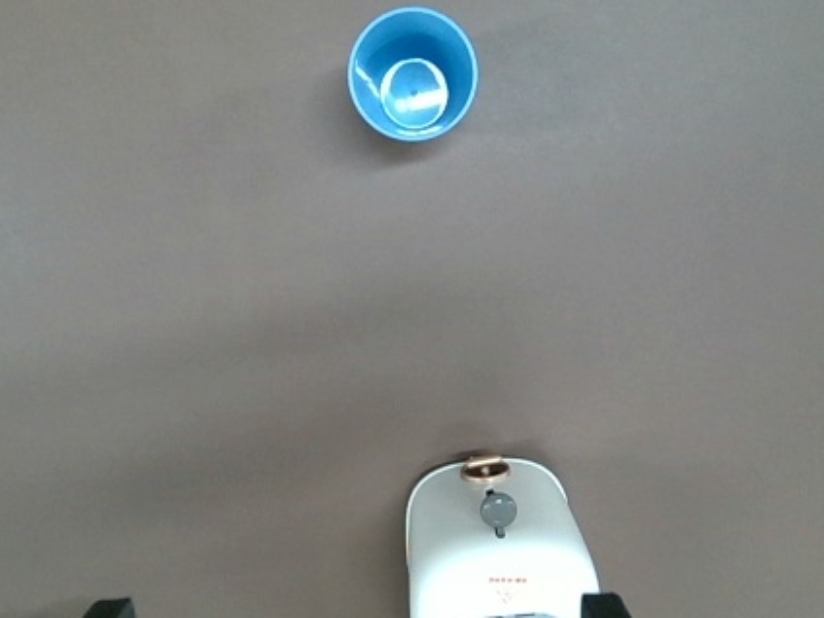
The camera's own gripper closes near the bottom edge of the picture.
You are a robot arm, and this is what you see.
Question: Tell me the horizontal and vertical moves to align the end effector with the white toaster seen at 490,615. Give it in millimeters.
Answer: right: 66 mm, down: 154 mm

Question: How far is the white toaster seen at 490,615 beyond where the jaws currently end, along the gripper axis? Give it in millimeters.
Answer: approximately 298 mm

